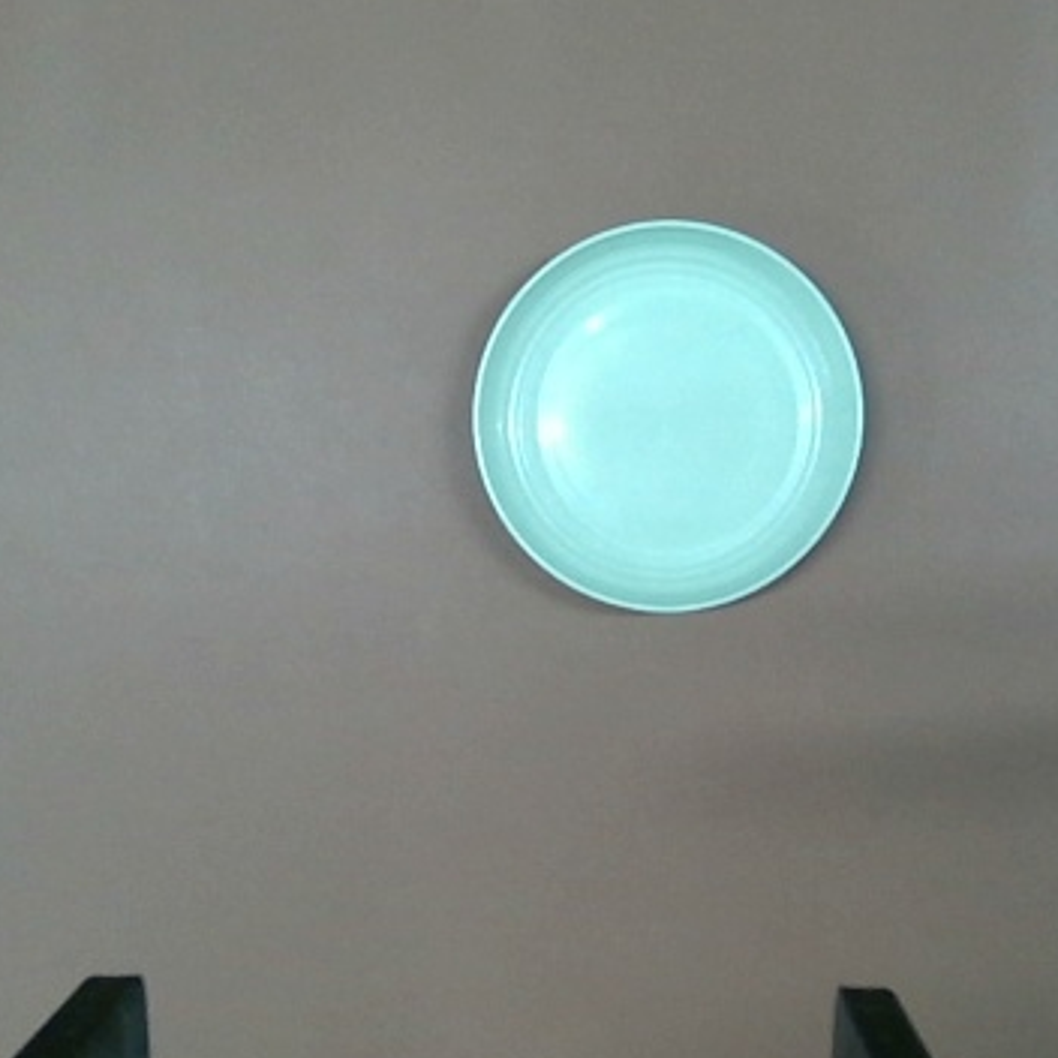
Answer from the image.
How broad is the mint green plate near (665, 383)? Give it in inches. 7.9
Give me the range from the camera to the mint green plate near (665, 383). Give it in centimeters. 61.8
